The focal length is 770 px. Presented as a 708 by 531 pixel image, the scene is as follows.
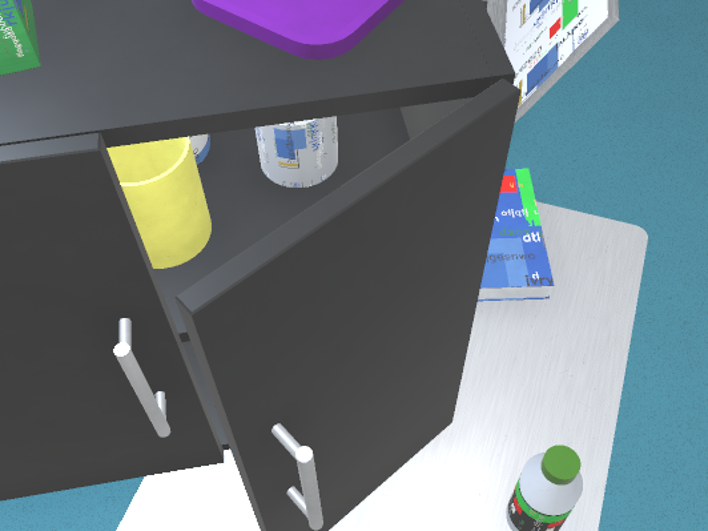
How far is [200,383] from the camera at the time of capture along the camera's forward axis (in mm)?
812

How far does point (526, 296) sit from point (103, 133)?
0.577 metres

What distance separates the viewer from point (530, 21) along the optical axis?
107.7cm

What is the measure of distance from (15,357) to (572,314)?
588 millimetres

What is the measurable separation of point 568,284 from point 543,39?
33.6 cm

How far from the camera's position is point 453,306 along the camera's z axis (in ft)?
1.913

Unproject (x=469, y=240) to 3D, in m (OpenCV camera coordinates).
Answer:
(0.078, -0.017, 0.525)

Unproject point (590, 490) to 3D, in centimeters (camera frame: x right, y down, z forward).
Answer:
(23.2, 22.1, 75.1)

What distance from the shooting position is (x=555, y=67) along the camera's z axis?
0.947 meters

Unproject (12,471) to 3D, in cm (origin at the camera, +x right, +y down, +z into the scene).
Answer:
(-31.7, 19.2, 70.4)

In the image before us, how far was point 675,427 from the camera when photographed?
31.08 inches

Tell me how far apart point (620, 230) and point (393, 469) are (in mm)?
424

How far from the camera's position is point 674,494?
0.747m

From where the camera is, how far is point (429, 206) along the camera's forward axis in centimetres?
45.2

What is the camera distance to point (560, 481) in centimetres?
62.2

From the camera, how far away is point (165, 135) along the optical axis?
438 mm

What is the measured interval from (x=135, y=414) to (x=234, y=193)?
0.695ft
